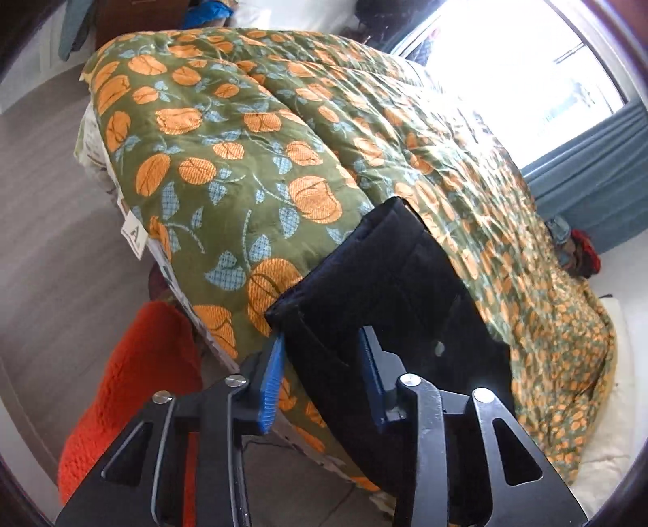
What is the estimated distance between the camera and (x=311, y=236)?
0.153 m

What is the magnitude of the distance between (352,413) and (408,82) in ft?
2.248

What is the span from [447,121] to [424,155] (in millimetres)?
305

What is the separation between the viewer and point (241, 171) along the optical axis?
146 mm

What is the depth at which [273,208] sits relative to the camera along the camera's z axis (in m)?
0.143

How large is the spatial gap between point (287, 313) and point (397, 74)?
24.96 inches

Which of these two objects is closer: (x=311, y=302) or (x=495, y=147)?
(x=311, y=302)

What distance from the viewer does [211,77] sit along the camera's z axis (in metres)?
0.178

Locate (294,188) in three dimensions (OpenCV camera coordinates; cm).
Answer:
(-1.8, -5.3, 16.0)

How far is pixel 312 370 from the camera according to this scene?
11.3cm

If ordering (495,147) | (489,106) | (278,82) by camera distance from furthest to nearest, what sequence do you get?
(489,106) → (495,147) → (278,82)

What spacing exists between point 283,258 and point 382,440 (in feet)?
0.384

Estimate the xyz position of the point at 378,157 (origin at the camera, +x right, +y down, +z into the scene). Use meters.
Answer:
(0.062, -0.122, 0.250)

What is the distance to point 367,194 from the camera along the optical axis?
215 mm

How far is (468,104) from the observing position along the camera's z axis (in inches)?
38.76

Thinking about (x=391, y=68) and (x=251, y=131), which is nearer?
(x=251, y=131)

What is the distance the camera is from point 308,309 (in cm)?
11.9

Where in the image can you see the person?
[134,389]
